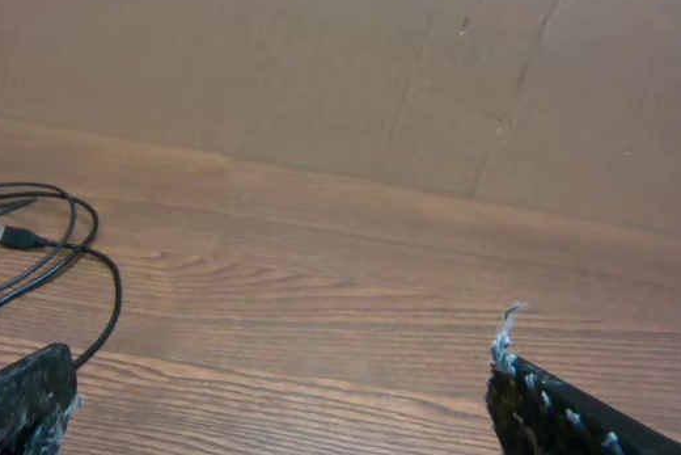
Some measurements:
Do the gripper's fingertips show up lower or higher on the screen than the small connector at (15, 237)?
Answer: lower
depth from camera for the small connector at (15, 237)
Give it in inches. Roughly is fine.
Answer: approx. 14 inches
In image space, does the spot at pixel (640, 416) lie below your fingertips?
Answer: yes
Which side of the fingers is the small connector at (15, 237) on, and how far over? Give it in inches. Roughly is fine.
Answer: left: 9 inches
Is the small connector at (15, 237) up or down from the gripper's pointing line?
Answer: down
